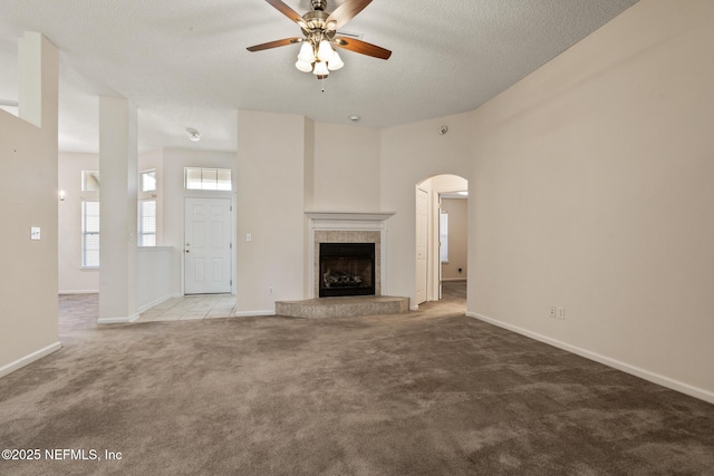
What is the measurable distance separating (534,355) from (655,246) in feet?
4.54

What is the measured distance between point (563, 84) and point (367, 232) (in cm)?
329

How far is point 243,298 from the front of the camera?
15.8 feet

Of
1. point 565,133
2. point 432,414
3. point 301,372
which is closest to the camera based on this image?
point 432,414

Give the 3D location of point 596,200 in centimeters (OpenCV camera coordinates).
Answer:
(224, -36, 303)

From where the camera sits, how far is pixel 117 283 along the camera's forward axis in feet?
14.3

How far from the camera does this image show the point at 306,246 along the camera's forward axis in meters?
5.21

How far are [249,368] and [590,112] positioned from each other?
396 cm

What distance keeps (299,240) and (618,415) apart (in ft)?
13.4

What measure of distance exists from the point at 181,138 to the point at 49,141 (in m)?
2.98

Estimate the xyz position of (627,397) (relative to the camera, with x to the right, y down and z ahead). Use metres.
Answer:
(1.93, 1.14, 2.30)

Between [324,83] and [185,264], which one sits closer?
[324,83]

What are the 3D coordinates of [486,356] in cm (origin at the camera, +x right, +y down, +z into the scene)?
(126, 115, 315)

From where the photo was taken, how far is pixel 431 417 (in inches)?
79.8

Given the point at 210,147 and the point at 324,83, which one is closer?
the point at 324,83

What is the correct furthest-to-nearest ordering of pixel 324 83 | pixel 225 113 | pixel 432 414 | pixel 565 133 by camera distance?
pixel 225 113, pixel 324 83, pixel 565 133, pixel 432 414

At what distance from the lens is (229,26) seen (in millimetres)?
2906

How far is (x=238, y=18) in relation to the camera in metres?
2.81

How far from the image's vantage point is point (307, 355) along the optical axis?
3.18 meters

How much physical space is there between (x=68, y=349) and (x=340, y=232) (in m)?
3.63

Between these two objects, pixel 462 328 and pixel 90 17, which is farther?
pixel 462 328

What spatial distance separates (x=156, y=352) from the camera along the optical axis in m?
3.24

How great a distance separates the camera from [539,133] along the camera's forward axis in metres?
3.67
